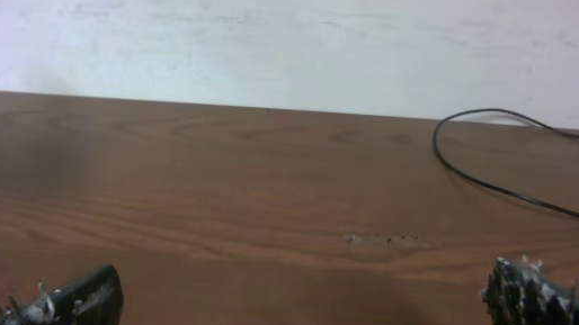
From this vantage point, how far off is the plain white wall at pixel 301,27, in millimeters?
Answer:
562
From this vantage point, how far off is point 462,235, in millimeters?
Answer:
357
From this vantage point, how far off is point 287,291, in millimeters?
Answer:
298
From this vantage point, how far off is point 223,79, in millimeters?
Answer:
618
From this vantage point, how far off is point 122,3, in millimeters?
Answer:
579
From this vantage point, how far off is point 265,295, in millimeters?
Answer:
296
What's the distance to point 426,253 from the camera position, in millimeters?
Answer:
335
distance from point 122,3 to the plain white wall at pixel 301,27, in millimeters?
Answer:
283
